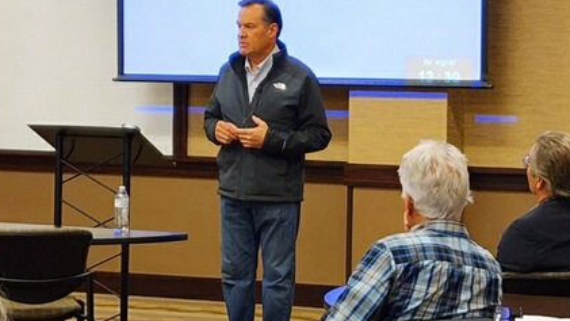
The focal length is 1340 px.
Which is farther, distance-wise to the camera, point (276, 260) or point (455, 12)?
point (455, 12)

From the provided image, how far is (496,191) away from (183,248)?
223 centimetres

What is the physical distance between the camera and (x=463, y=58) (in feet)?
26.6

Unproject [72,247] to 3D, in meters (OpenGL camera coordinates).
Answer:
(-0.90, -0.37, -5.80)

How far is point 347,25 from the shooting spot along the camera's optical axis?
27.5 feet

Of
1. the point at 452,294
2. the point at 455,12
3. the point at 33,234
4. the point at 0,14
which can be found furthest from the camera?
the point at 0,14

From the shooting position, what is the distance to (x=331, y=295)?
375 cm

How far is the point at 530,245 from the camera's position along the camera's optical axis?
467 centimetres

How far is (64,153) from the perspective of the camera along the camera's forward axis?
23.4ft

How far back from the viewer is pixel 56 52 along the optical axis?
9.39 metres

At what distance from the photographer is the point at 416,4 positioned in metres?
8.20

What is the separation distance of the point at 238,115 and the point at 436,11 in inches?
82.4

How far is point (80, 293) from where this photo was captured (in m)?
9.55

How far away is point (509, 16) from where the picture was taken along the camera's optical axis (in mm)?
8276

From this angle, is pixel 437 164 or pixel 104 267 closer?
pixel 437 164

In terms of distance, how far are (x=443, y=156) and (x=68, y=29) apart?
624 cm

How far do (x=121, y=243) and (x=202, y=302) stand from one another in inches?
114

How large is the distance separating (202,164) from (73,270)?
3.21 m

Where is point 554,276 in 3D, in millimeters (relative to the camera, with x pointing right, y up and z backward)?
(933, -404, -4589)

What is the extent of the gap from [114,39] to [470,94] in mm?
2488

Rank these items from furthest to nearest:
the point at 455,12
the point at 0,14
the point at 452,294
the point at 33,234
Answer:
1. the point at 0,14
2. the point at 455,12
3. the point at 33,234
4. the point at 452,294

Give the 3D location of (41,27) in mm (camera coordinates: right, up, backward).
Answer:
(-1673, 914, -9436)

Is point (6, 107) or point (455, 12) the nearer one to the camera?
point (455, 12)
